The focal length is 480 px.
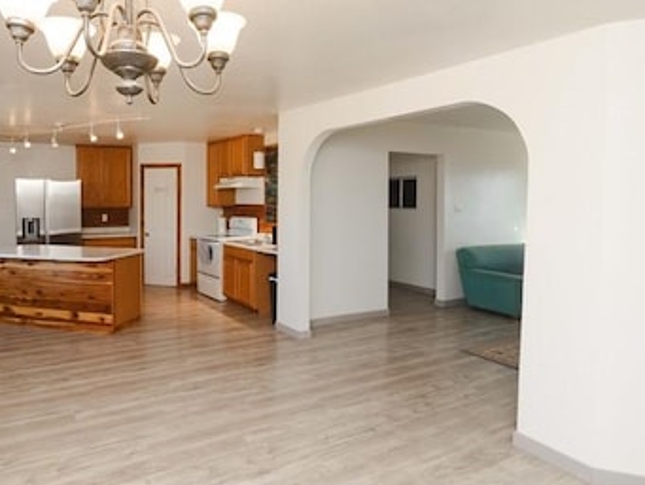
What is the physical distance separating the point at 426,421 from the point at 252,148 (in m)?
4.38

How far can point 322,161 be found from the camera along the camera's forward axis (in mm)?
5223

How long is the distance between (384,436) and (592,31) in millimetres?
2484

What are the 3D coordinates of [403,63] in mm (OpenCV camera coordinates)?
(501, -1180, 3186)

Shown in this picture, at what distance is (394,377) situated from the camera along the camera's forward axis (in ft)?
13.3

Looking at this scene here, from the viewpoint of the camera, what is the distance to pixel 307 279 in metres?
4.99

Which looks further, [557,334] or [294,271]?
[294,271]

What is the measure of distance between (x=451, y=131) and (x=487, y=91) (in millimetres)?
3594

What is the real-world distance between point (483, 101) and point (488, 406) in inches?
81.0

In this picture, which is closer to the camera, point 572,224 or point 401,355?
point 572,224

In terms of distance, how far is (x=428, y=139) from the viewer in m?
6.34

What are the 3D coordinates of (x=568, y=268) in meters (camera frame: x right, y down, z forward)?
(1.28, 0.12, 2.87)

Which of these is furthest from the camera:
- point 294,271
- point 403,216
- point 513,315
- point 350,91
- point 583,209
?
point 403,216

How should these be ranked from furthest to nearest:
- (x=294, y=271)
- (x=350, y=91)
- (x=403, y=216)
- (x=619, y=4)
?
(x=403, y=216) > (x=294, y=271) > (x=350, y=91) > (x=619, y=4)

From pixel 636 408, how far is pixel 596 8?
1.95m

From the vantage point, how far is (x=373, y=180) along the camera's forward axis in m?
5.68

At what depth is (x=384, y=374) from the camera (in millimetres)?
4136

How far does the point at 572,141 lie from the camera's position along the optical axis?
9.09 feet

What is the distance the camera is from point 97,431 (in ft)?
9.27

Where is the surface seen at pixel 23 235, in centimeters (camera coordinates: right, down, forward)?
(-443, -10, 646)

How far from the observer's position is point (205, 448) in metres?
2.76

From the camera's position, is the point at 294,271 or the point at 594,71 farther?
the point at 294,271

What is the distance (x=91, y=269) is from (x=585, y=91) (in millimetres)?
4425
